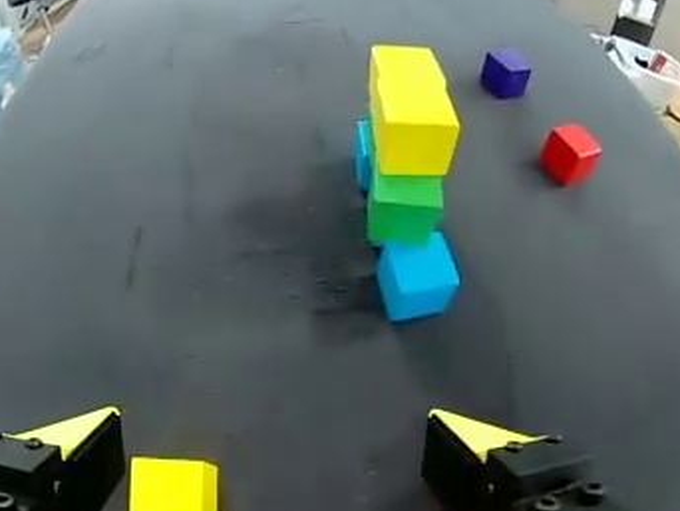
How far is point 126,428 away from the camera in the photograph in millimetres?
169

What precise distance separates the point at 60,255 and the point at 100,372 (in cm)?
8.7

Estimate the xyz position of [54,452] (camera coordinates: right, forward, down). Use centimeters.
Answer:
(-5.5, 6.2, 4.0)

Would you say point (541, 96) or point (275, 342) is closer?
point (275, 342)

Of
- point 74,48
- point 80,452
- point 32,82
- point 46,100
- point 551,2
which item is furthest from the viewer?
point 551,2

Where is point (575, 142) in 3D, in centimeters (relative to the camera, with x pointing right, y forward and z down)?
(16.6, 25.0, -7.7)

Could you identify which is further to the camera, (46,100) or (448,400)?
(46,100)

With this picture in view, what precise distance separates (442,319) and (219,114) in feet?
0.693

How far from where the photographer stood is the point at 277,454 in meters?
0.170

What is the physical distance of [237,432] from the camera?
0.571 ft

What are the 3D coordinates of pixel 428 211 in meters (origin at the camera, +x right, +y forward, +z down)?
(0.038, 0.176, -0.019)

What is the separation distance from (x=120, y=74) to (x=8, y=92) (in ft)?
5.370

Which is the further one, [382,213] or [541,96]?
[541,96]

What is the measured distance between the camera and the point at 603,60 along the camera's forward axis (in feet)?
1.283

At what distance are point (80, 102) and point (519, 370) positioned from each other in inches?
15.30

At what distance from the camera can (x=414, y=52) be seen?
185 mm

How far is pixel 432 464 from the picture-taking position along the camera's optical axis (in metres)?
0.103

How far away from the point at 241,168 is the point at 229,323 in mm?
107

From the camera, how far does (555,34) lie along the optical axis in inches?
16.11

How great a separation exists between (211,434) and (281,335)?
0.194 feet

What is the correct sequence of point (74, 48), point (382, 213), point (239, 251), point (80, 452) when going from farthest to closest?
point (74, 48)
point (239, 251)
point (382, 213)
point (80, 452)

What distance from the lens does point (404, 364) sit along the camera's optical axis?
0.646 ft

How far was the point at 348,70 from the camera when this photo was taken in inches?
12.74
